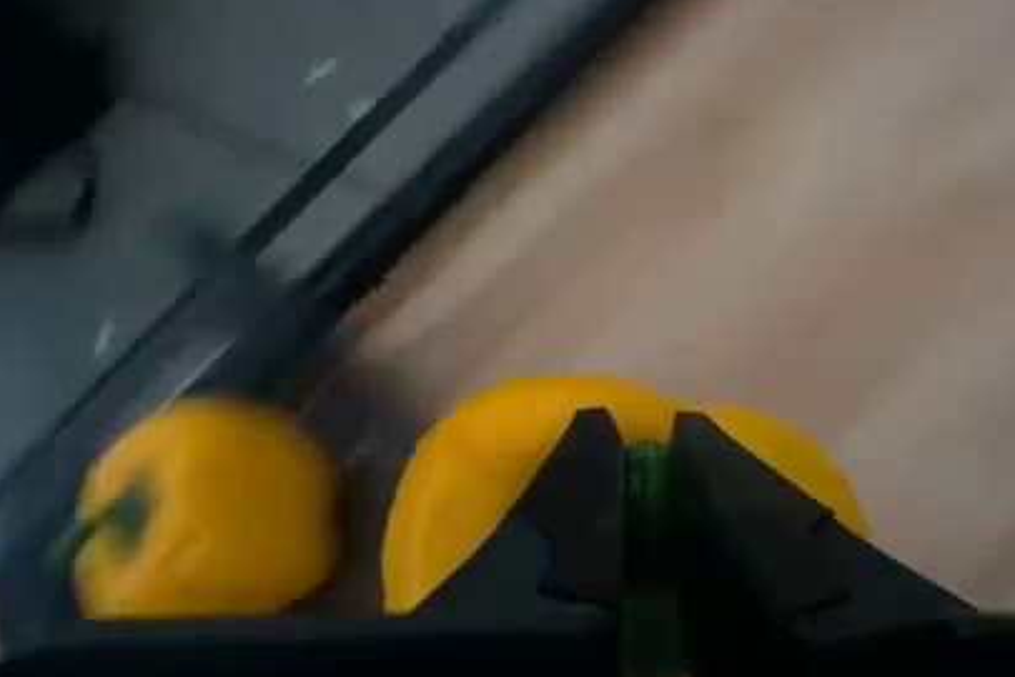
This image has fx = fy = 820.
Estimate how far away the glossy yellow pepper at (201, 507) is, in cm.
26.1
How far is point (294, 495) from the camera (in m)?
0.266
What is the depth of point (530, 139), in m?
0.357
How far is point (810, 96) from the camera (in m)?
0.317
